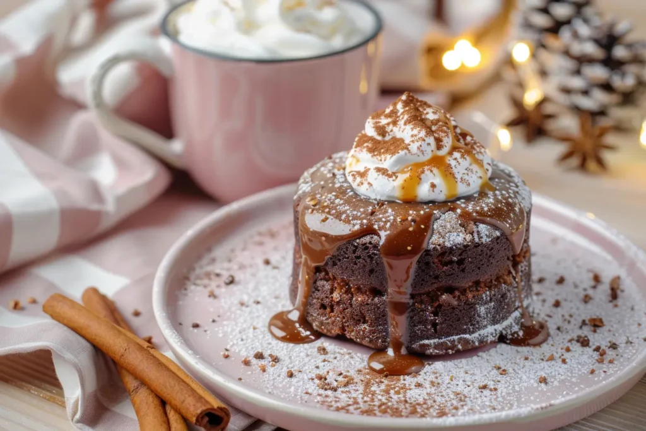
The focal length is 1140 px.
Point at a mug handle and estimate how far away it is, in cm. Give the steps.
Pixel: (129, 126)
Edges: (122, 53), (172, 166)
Apparent size = √((172 − 122)² + (166 − 53)²) = 124 px
Physical size ≈ 5.2 cm
Distance from the camera = focal length × physical size ÷ apparent size = 1140 × 5.2 ÷ 124 = 47.8 cm
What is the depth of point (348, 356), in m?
0.383
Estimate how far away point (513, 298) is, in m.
0.392
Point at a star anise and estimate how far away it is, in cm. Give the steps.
Pixel: (587, 143)
Edges: (583, 169), (589, 112)
Apparent size = √((589 − 583)² + (169 − 112)²) = 57 px
Physical size ≈ 2.6 cm
Distance from the camera = focal length × physical size ÷ apparent size = 1140 × 2.6 ÷ 57 = 52.0 cm
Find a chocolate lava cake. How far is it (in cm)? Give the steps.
Pixel: (413, 240)
Edges: (318, 163), (537, 343)
Apparent size = √((537 − 318)² + (343 − 163)²) = 283 px
Physical size ≈ 9.6 cm
Distance from the camera = focal length × physical size ÷ apparent size = 1140 × 9.6 ÷ 283 = 38.7 cm
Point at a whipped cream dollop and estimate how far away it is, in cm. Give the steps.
Pixel: (416, 156)
Edges: (351, 151), (490, 162)
Apparent size = √((490 − 351)² + (162 − 151)²) = 139 px
Physical size ≈ 4.7 cm
Distance from the camera = focal length × physical size ÷ apparent size = 1140 × 4.7 ÷ 139 = 38.5 cm
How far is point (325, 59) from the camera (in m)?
0.447
